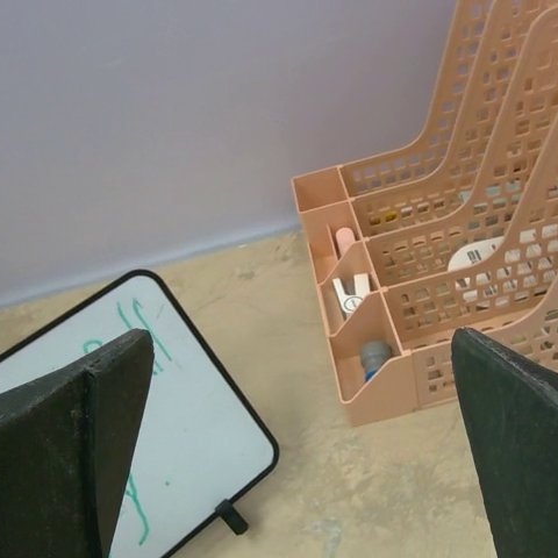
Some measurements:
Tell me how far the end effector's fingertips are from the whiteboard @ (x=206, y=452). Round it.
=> Approx. 31 cm.
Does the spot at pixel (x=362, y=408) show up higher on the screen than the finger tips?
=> No.
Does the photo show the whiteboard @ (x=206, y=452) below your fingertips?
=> Yes.
